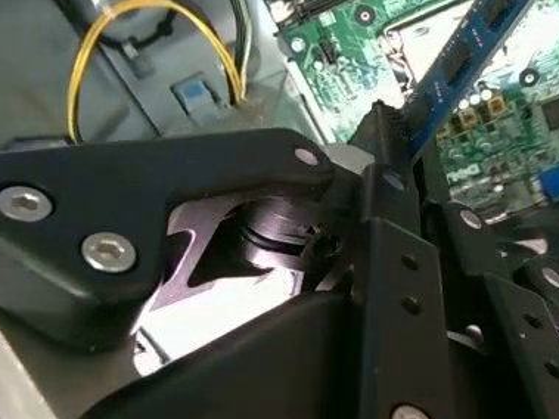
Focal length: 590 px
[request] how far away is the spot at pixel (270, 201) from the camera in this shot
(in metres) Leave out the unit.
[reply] 0.110
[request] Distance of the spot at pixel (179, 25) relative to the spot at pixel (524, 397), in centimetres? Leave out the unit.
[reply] 32.4
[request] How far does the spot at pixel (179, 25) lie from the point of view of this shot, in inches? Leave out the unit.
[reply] 14.1
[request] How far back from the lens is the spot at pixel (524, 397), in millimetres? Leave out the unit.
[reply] 78
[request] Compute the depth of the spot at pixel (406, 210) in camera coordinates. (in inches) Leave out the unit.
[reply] 4.5
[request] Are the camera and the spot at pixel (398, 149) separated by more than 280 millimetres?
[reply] no
